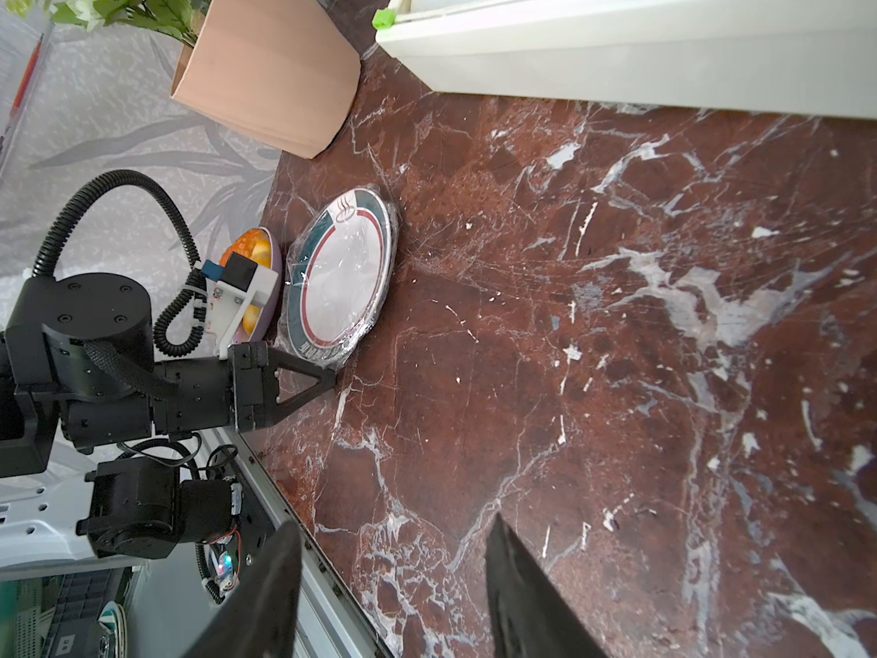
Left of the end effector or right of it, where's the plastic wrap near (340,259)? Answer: left
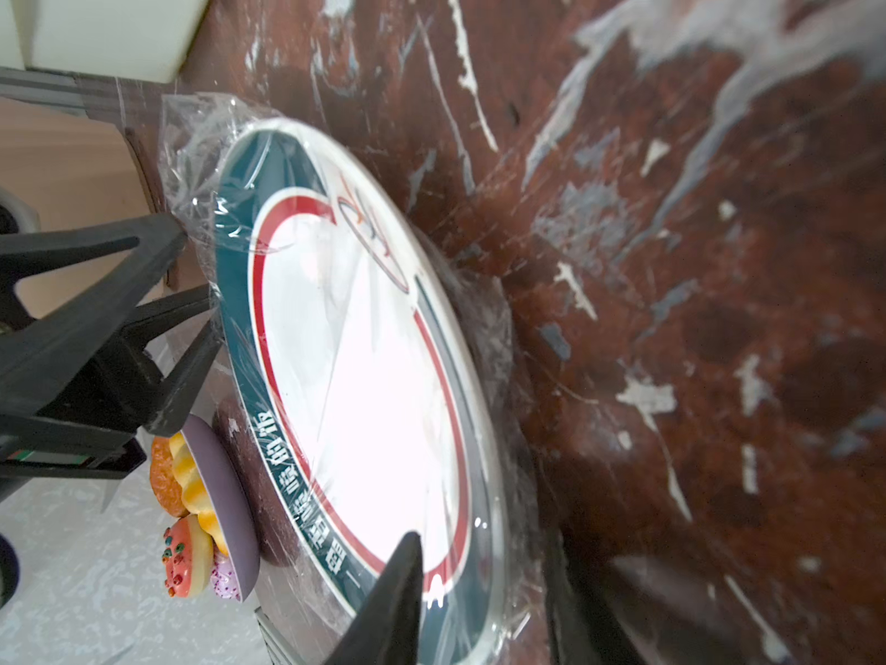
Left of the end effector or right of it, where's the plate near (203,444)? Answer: left
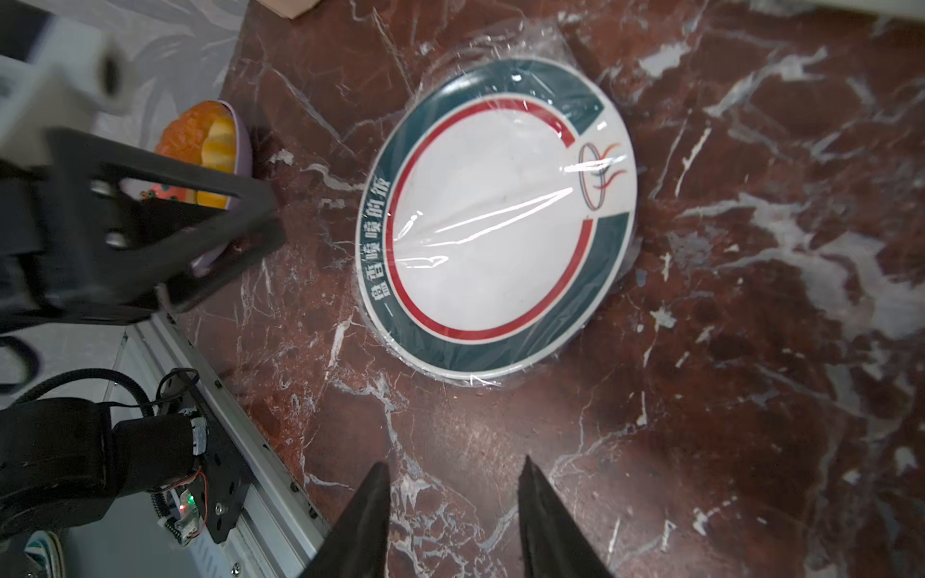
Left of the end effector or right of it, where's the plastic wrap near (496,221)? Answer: right
